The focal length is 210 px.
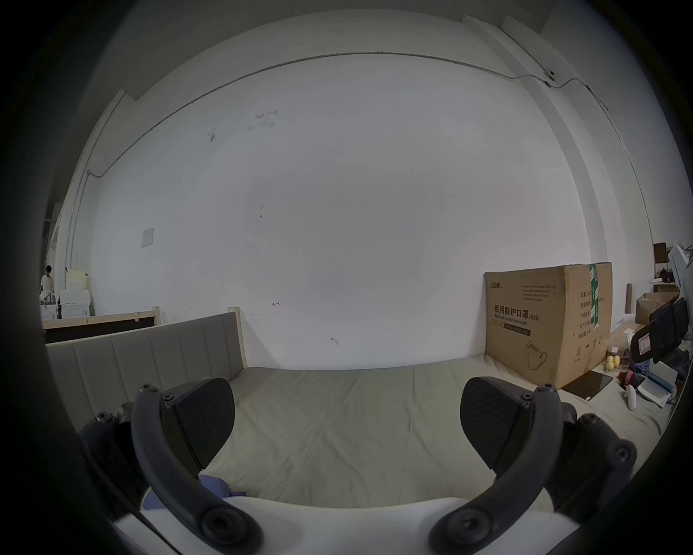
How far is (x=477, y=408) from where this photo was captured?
0.07 m

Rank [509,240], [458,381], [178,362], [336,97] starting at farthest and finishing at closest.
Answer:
1. [336,97]
2. [509,240]
3. [458,381]
4. [178,362]

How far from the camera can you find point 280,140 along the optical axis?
3.844 ft

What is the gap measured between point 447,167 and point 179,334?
168.3 cm

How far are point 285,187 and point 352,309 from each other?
0.84 metres

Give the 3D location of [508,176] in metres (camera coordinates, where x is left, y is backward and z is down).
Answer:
(-1.152, -1.039, -0.722)

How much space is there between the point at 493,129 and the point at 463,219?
944 mm

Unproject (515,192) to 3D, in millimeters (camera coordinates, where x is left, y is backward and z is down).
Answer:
(-1190, -1033, -607)

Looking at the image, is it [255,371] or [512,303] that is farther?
[255,371]

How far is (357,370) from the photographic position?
3.470 feet

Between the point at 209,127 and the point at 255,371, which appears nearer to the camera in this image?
the point at 255,371

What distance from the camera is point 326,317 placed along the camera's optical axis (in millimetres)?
1113

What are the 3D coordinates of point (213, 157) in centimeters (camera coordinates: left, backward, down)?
(106.3, -121.4, -96.1)

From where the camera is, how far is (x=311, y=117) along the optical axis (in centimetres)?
116.3

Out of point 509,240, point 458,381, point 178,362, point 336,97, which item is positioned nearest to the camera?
point 178,362

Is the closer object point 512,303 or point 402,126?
point 512,303

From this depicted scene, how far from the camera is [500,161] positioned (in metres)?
1.05

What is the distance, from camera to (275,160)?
3.832 ft

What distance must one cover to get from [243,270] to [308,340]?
57.7 centimetres

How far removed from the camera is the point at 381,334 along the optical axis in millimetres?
1087

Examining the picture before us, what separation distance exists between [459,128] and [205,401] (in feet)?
5.76

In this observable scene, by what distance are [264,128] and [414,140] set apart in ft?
3.57

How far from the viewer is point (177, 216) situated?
1222mm
